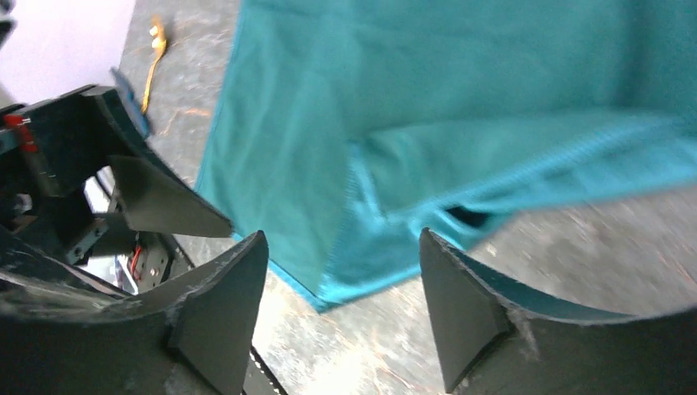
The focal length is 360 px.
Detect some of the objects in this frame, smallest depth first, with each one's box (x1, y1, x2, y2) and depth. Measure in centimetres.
1. teal cloth: [197, 0, 697, 310], 29.9 cm
2. yellow spoon: [141, 16, 167, 114], 47.7 cm

